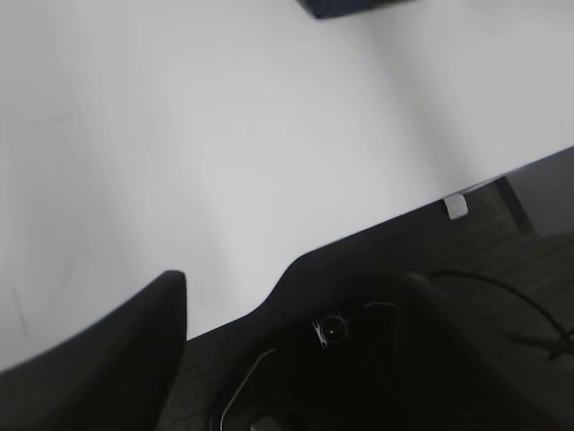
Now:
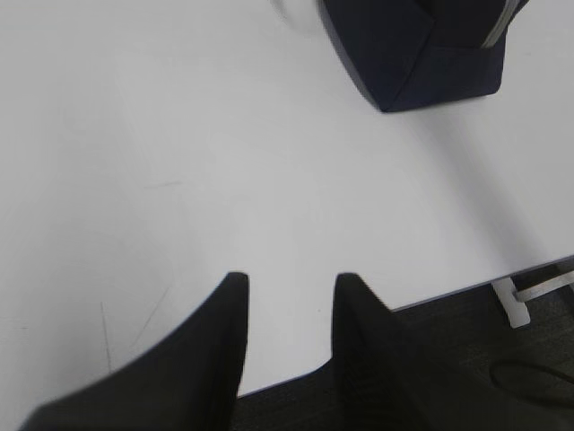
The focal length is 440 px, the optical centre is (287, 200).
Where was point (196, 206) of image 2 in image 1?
[107, 144]
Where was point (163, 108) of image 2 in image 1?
[54, 20]
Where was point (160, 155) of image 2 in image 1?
[57, 82]
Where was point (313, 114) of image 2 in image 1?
[238, 23]
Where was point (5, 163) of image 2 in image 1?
out of view
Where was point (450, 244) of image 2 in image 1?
[387, 169]
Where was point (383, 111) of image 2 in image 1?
[318, 18]
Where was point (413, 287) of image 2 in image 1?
[348, 218]
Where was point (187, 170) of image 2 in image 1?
[92, 99]
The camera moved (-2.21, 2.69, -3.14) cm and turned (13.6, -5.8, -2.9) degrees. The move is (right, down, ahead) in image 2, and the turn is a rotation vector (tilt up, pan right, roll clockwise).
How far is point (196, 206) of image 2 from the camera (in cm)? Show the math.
In image 1: (107, 144)
Lens distortion: small
Corrected for the turn = (107, 144) rotated by (-13.6, 5.8, 2.9) degrees = (158, 241)
Parallax in x = 158 - 196 = -38 px
Pixels from centre = 158 - 287 = -129 px
Depth = (focal length · move right - pixels from centre · move ahead) / parallax = (440 · (-2.21) - (-129) · (-3.14)) / (-38) = (-972.4 - 405.06) / (-38) = -1377.46 / (-38) = 36.2 cm
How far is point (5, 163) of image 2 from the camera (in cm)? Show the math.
In image 1: out of view, so can't triangulate
Depth ≈ 37.0 cm
